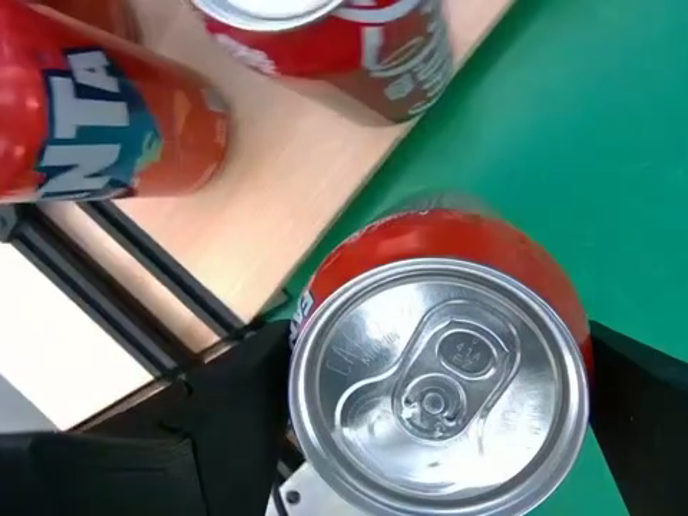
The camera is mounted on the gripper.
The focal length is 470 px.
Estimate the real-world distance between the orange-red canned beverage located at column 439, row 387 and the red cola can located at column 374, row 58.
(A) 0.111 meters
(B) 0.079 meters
(B)
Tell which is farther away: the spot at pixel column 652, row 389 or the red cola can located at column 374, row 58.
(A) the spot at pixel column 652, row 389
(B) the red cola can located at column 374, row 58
(B)
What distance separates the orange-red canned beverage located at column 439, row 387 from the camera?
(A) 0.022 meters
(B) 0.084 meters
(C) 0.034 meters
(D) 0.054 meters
(B)
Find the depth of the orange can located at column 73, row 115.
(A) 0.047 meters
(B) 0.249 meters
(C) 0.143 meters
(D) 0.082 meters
(C)
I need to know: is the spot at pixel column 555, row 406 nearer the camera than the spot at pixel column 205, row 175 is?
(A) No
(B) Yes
(B)
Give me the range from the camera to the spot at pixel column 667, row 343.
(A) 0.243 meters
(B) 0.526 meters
(A)
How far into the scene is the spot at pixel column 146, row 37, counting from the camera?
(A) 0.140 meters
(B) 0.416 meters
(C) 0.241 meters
(C)
